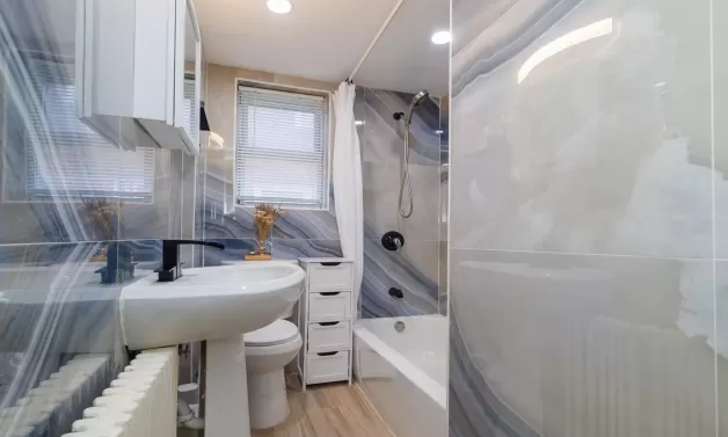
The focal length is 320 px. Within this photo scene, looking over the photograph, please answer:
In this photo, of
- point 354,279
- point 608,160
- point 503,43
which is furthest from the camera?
point 354,279

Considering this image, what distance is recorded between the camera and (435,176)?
270 centimetres

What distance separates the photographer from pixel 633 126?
600mm

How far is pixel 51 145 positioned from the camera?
1.71 feet

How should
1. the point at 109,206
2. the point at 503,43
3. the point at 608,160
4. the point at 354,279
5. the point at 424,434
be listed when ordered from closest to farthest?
the point at 608,160 → the point at 109,206 → the point at 503,43 → the point at 424,434 → the point at 354,279

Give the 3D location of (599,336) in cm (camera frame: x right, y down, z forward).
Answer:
(47, 24, 64)

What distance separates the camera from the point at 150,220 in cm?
110

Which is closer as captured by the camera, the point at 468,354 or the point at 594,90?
the point at 594,90

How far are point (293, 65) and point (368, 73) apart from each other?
20.7 inches

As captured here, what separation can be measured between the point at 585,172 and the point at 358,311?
2.00 meters

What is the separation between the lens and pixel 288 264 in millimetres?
1415

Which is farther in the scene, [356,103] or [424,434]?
[356,103]

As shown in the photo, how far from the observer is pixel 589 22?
0.69 metres

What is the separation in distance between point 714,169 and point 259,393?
1.86m

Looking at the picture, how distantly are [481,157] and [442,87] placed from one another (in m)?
1.82

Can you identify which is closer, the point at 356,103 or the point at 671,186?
the point at 671,186

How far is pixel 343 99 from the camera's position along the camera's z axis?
2415 millimetres

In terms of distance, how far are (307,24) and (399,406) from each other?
2085 mm

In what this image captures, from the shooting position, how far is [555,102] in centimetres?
76

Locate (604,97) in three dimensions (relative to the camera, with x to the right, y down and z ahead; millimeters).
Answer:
(477, -237, 654)

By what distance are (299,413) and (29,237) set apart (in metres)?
1.71

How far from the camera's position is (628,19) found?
621 millimetres

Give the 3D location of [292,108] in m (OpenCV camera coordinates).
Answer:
(-0.55, -0.83, 2.49)
